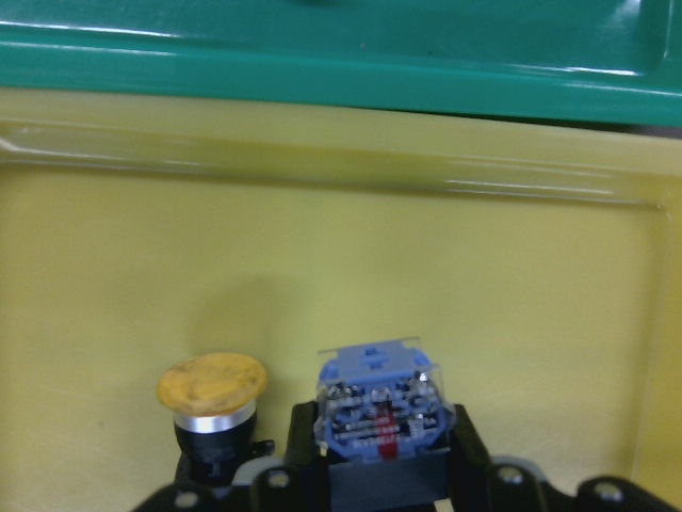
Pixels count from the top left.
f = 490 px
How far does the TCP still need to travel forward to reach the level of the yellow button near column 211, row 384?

Around 2.0 cm to go.

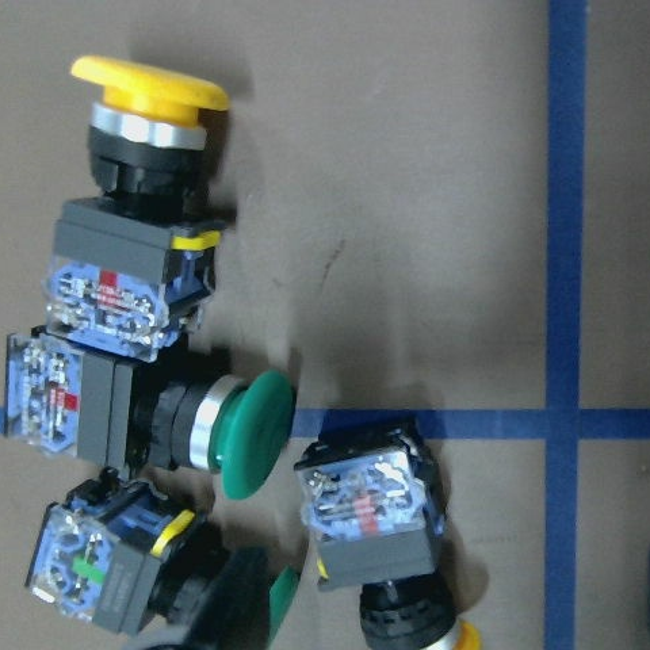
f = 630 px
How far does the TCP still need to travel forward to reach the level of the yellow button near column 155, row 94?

Around 0.9 cm to go.

